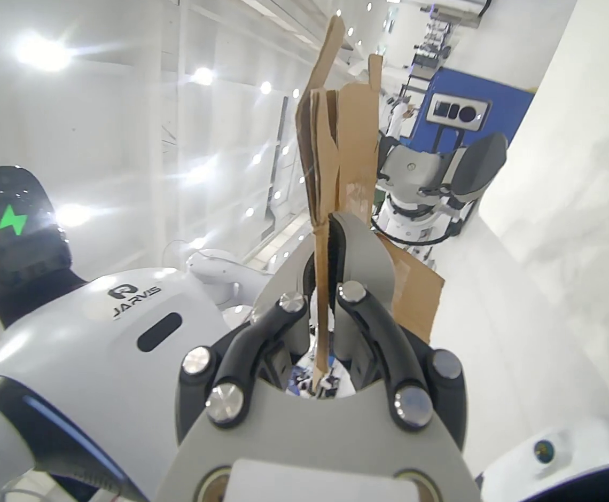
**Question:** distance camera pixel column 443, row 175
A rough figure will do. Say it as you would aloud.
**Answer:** two hundred thirty-six millimetres

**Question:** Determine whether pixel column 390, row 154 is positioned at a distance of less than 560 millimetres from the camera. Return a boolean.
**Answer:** true

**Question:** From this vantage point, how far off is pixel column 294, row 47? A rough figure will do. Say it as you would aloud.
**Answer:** five thousand fifty-nine millimetres

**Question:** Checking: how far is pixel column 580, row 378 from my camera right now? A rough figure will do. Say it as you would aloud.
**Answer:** seven hundred nineteen millimetres

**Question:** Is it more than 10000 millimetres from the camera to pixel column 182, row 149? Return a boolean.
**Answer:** false

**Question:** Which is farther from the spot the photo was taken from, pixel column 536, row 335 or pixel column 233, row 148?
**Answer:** pixel column 233, row 148

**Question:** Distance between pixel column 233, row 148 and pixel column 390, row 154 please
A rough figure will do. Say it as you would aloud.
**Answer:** five thousand two hundred seventy-three millimetres

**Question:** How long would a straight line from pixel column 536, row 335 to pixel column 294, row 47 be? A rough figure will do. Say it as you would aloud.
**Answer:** six thousand three hundred seventy-two millimetres

